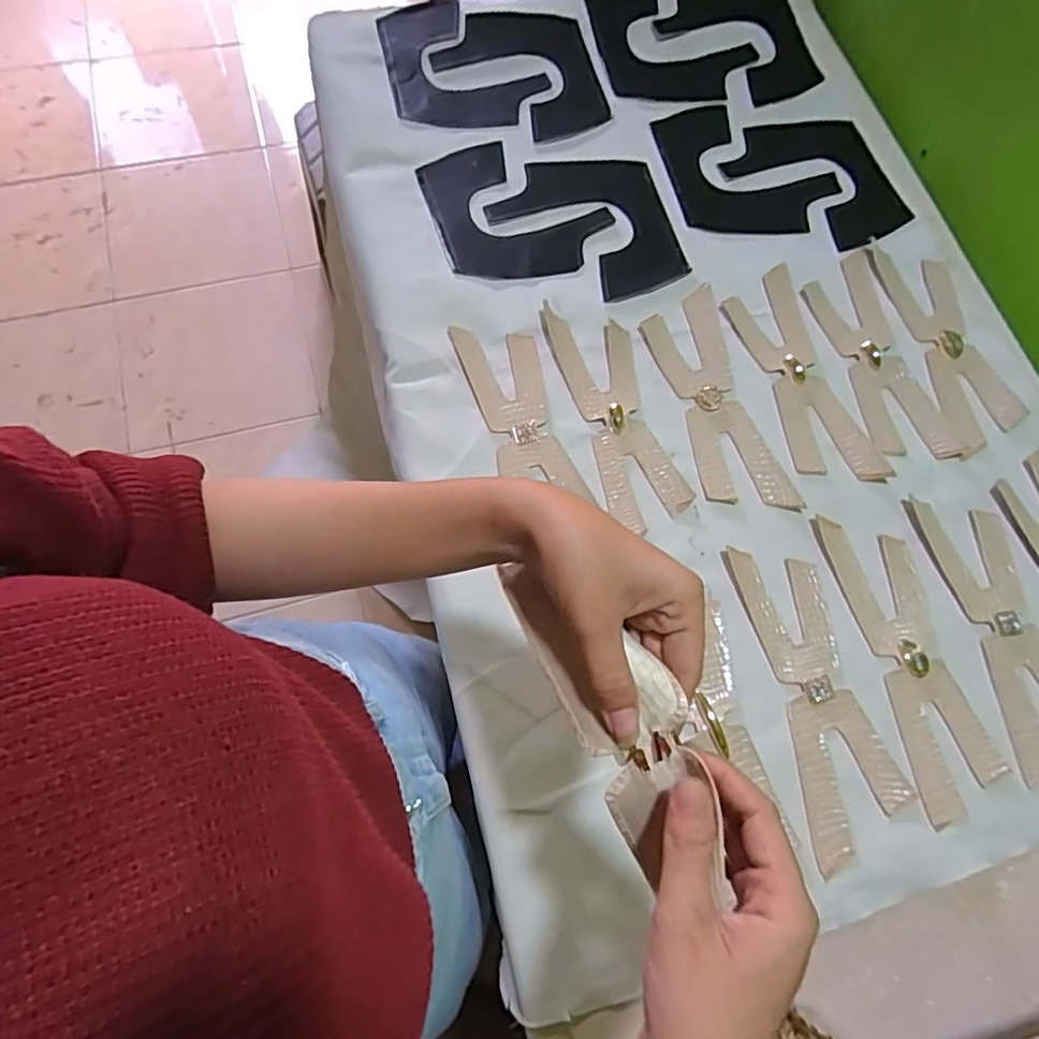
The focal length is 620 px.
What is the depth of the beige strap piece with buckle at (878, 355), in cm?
59.9
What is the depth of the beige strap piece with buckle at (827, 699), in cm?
49.0
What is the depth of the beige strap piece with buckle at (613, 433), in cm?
56.3
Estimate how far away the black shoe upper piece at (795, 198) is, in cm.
67.5
